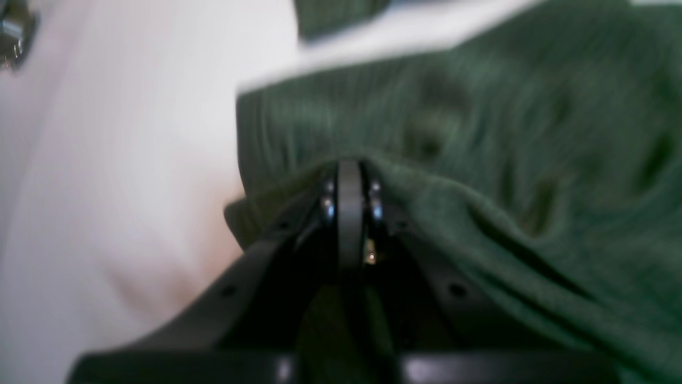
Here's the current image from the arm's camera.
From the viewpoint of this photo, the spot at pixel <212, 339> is 0.051 metres away.
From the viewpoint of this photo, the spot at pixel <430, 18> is 0.133 metres away.
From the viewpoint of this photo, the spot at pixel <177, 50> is 0.210 metres away.
